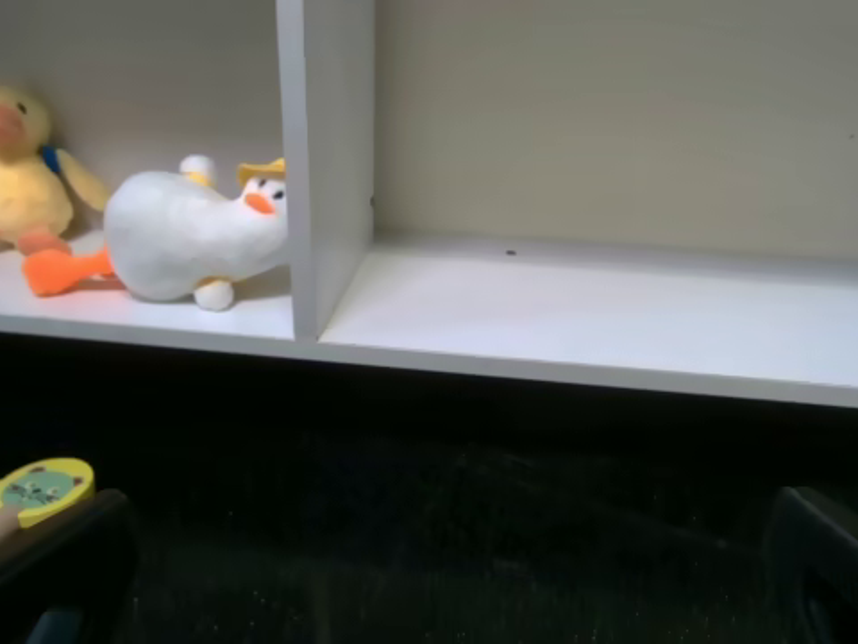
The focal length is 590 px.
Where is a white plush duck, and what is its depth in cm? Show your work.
Pixel: (193, 240)
Edge pixels: (153, 298), (158, 171)
Size in the image = sqrt((158 - 153)**2 + (298 - 171)**2) = 127 px
Physical size ~ 7.4 cm
Depth = focal length * physical size / size in the image = 590 * 7.4 / 127 = 34.4 cm
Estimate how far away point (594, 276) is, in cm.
42.0
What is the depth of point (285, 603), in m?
0.28
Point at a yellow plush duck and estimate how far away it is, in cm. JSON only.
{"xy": [18, 206], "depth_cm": 40.8}
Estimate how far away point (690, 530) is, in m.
0.32
